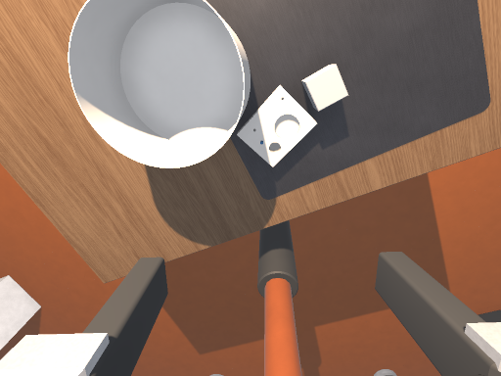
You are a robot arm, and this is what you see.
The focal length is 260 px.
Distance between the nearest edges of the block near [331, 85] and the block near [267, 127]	1.2 centimetres
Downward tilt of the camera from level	65 degrees
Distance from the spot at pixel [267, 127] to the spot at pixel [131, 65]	23.6 centimetres
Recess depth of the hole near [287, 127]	0.7 centimetres
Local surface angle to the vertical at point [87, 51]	0 degrees
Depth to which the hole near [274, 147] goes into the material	1.8 centimetres
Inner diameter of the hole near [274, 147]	2.0 centimetres
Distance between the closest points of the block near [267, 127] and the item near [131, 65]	1.1 centimetres
